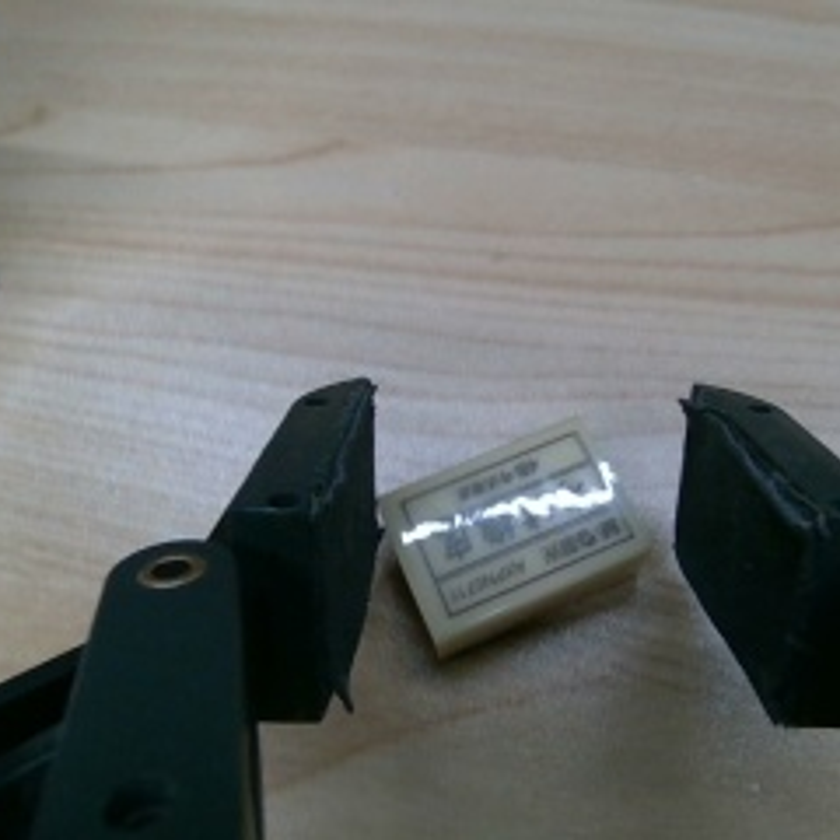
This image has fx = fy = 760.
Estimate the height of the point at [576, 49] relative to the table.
0.000 m
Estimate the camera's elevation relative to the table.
0.112 m
